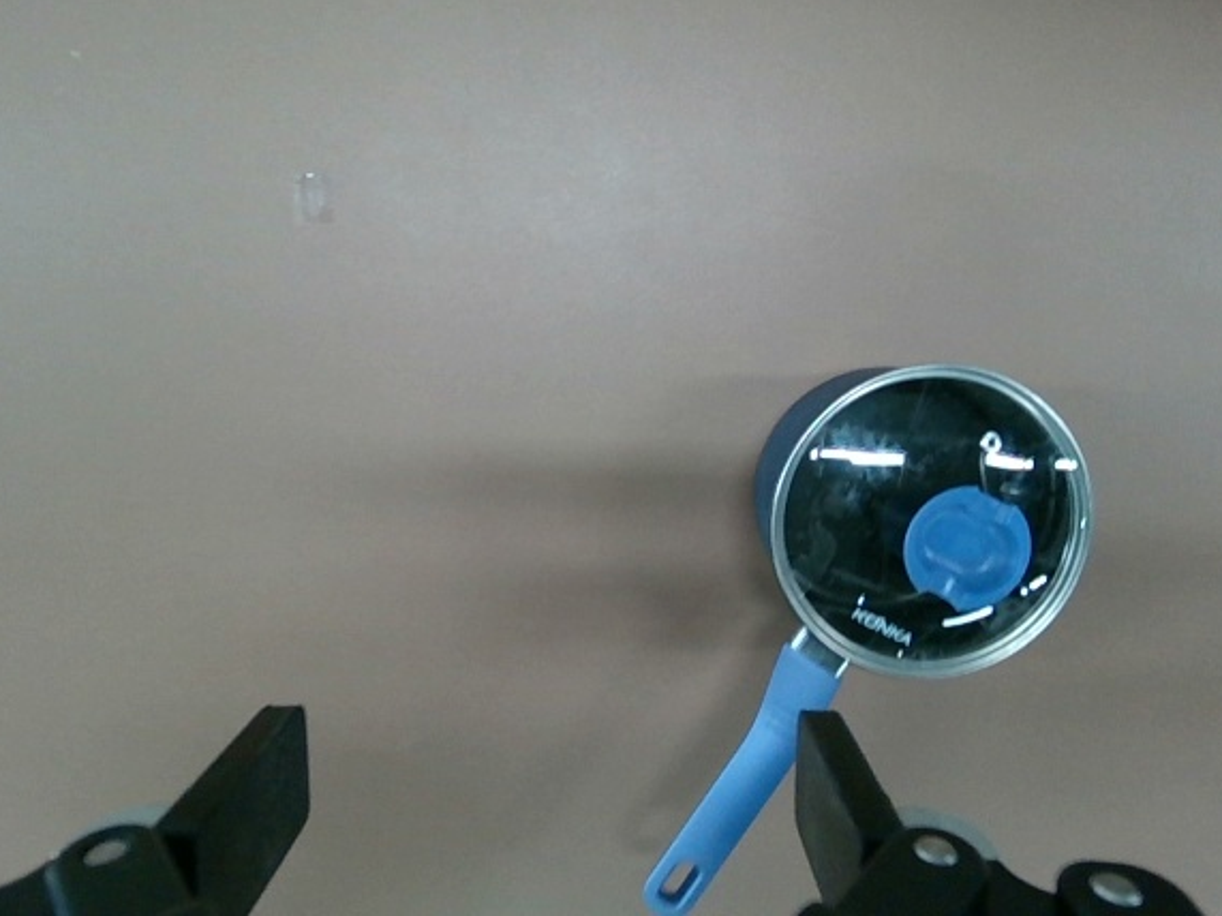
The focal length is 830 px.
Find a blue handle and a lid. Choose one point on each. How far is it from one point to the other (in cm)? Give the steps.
Blue handle: pixel (803, 685), depth: about 45.4 cm
Lid: pixel (884, 557), depth: about 44.1 cm
Gap across the image: about 8.3 cm
Depth gap = 45.4 - 44.1 = 1.3 cm
Distance = sqrt(gap across the image^2 + depth gap^2) = sqrt(8.3^2 + 1.3^2) = 8.4 cm
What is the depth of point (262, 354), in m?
0.510
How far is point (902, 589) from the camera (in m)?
0.445
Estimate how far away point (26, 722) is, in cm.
54.1
